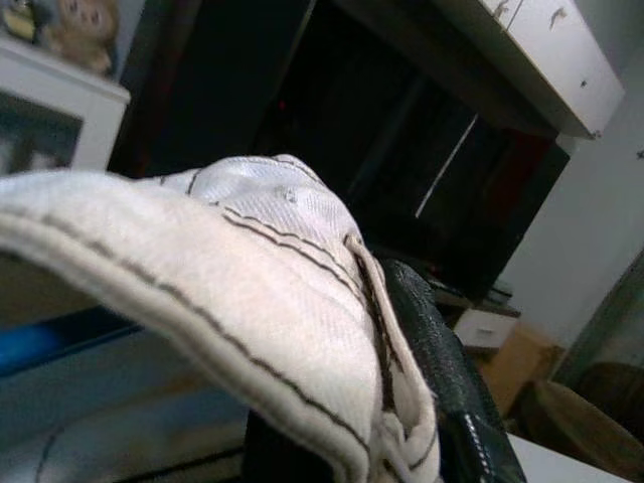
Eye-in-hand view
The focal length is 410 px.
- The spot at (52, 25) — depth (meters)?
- 0.962 meters
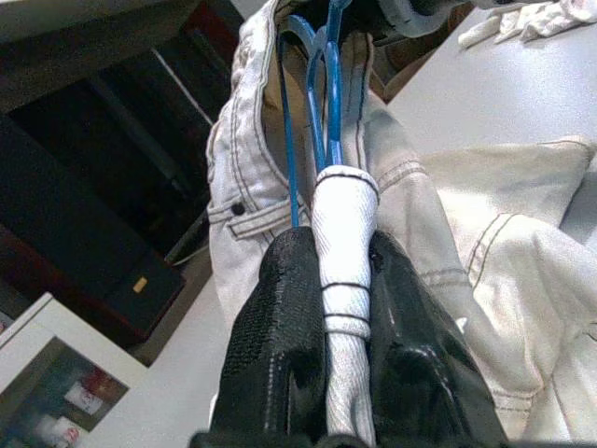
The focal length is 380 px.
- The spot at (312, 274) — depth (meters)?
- 0.069 meters
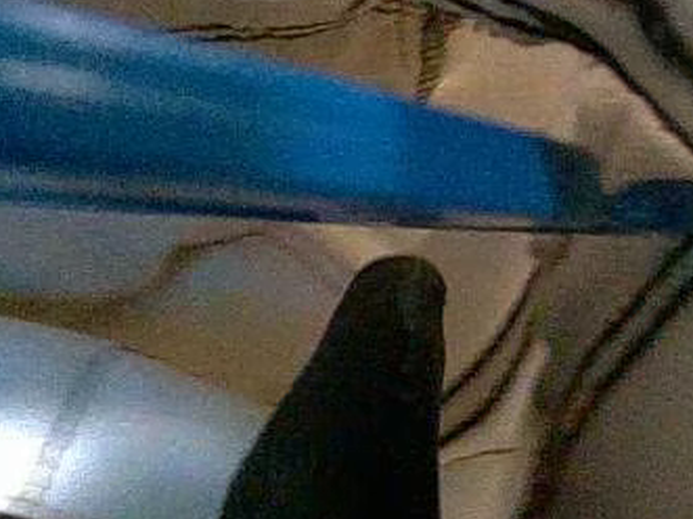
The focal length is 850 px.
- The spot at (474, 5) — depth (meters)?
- 0.067 meters
